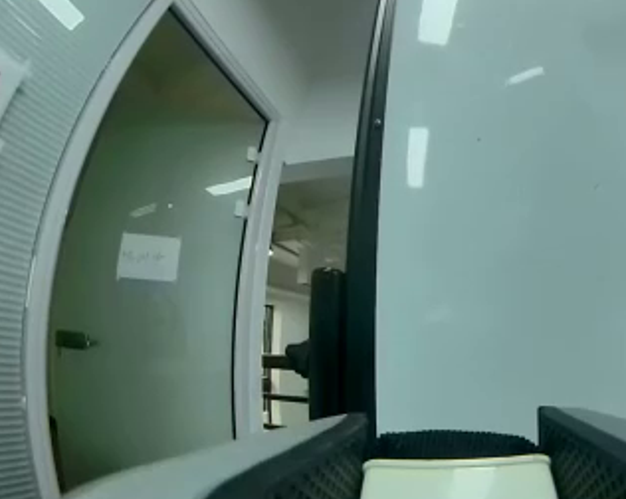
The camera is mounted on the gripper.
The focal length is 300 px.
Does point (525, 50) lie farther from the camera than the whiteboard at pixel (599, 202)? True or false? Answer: true
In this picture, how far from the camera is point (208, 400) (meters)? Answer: 1.429 meters
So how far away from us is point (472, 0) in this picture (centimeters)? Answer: 22.7 centimeters
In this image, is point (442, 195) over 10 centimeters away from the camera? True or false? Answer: true
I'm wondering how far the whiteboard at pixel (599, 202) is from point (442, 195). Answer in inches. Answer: 4.5 inches
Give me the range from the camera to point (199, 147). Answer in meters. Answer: 1.486 meters
